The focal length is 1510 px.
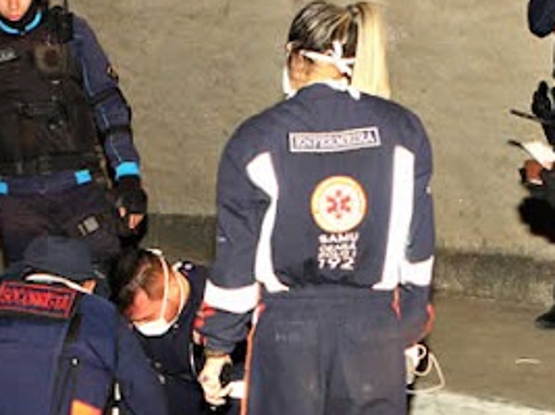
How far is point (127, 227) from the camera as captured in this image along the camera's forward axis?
22.4 ft

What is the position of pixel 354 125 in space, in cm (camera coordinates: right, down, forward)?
(22, -24, 436)

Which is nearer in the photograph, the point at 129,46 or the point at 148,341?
the point at 148,341

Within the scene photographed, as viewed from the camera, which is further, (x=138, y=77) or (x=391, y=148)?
(x=138, y=77)

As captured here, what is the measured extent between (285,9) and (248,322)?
4721 mm

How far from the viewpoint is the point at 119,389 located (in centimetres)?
481

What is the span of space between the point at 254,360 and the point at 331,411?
28cm

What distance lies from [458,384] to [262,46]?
2.94m

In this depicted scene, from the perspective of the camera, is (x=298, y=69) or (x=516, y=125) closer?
(x=298, y=69)

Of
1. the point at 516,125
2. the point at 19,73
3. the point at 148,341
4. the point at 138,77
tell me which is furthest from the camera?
the point at 138,77

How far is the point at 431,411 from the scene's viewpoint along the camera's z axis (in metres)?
6.82

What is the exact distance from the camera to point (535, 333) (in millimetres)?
7731

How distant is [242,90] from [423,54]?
1353 millimetres

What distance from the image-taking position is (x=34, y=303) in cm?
472

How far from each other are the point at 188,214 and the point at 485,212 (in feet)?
7.13

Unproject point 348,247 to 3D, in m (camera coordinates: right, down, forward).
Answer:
(0.20, 0.12, 4.34)

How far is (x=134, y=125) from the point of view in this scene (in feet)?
32.0

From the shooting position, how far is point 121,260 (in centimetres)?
532

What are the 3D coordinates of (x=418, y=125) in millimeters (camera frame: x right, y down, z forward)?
(415, -240, 4448)

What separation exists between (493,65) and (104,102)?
2.36 metres

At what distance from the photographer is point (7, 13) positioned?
6.57m

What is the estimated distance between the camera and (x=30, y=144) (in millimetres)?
6672

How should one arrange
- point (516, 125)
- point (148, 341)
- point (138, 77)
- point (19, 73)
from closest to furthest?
point (148, 341)
point (19, 73)
point (516, 125)
point (138, 77)
